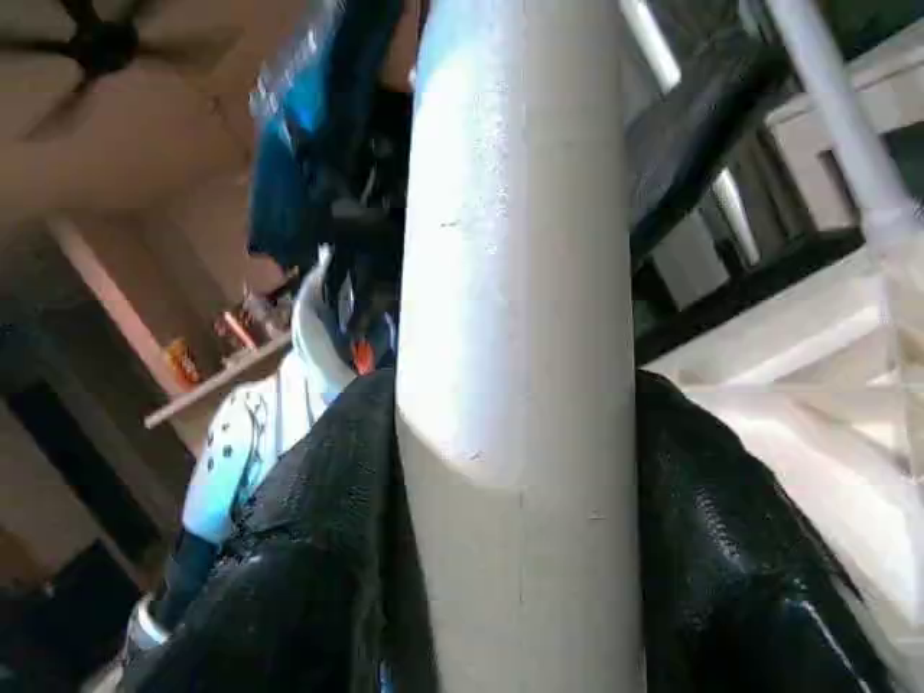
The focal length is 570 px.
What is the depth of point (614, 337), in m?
0.087
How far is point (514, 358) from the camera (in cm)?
8.2
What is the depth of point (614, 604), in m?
0.077
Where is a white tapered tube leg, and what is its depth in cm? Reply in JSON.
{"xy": [517, 455], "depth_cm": 7.9}
